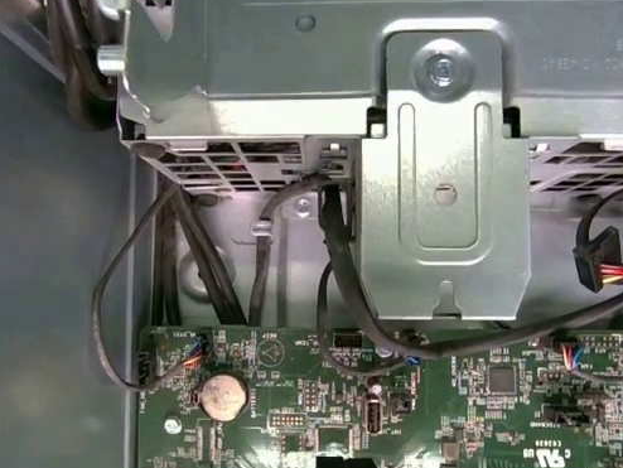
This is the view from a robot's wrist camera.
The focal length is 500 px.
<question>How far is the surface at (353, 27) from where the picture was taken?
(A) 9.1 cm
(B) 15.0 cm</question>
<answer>(B) 15.0 cm</answer>
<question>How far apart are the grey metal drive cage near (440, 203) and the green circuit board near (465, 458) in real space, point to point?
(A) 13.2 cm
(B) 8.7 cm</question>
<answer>(A) 13.2 cm</answer>
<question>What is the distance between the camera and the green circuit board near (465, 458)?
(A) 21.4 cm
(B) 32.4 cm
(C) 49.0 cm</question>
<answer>(A) 21.4 cm</answer>
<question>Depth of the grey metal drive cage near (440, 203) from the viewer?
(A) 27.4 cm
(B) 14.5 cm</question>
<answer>(B) 14.5 cm</answer>
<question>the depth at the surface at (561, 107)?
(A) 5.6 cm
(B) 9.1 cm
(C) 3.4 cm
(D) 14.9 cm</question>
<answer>(D) 14.9 cm</answer>
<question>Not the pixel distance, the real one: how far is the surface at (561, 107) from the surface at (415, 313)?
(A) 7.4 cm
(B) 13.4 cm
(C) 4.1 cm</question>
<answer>(A) 7.4 cm</answer>
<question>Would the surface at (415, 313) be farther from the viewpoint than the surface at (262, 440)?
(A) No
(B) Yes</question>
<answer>(A) No</answer>
